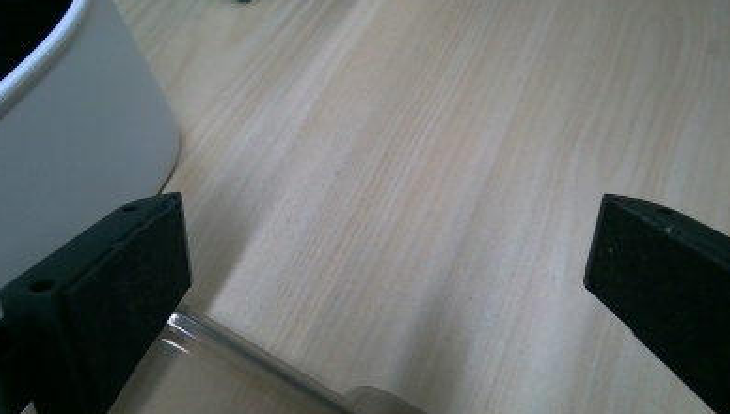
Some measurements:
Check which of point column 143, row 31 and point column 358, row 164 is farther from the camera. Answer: point column 143, row 31
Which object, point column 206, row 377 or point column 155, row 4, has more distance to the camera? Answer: point column 155, row 4
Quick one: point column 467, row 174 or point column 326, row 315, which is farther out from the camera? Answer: point column 467, row 174
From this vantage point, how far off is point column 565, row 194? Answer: about 16.6 centimeters
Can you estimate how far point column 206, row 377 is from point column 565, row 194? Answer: about 15.1 centimeters
